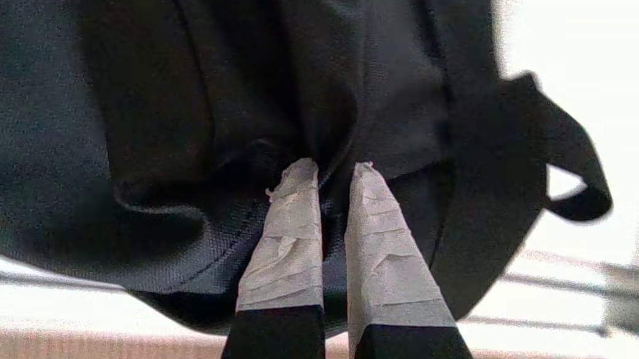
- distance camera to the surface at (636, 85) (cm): 43.2
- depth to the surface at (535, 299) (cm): 39.4
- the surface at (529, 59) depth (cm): 37.1
